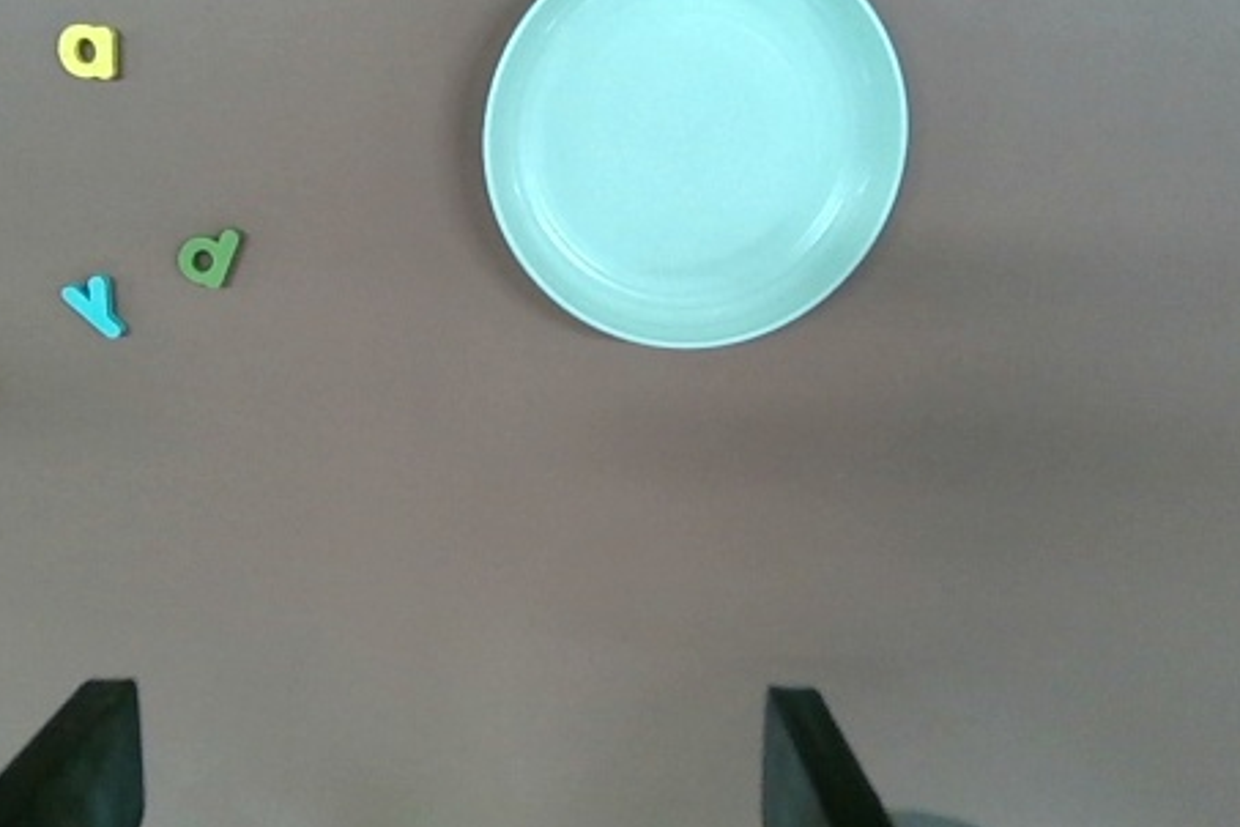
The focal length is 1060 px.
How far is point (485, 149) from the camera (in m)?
0.49
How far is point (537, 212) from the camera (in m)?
0.52
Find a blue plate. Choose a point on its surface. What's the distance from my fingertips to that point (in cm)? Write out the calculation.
Where the fingertips would meet: at (462, 710), depth ≈ 16.4 cm
Blue plate: at (699, 121), depth ≈ 51.2 cm
Forward = object depth - fingertip depth = 51.2 - 16.4 = 34.8 cm
Right of the fingertips ≈ 9.1 cm
Down from the fingertips ≈ -15.8 cm
Straight-line distance = √(forward² + right² + down²) = √(34.8² + 9.1² + (-15.8)²) = 39.3 cm
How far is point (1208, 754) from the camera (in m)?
0.63
